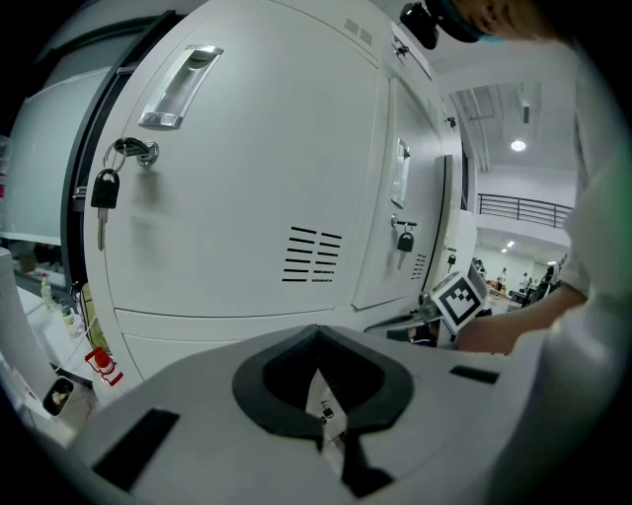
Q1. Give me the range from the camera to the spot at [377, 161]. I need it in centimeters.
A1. Around 18.2 centimeters.

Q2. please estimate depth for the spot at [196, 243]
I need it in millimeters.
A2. About 105 millimeters from the camera.

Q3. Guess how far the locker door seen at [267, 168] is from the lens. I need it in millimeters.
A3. It's about 120 millimeters away.

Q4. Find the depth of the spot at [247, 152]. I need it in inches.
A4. 4.3 inches.

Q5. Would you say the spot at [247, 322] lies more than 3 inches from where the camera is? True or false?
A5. True.

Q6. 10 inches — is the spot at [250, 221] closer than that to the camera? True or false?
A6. True.

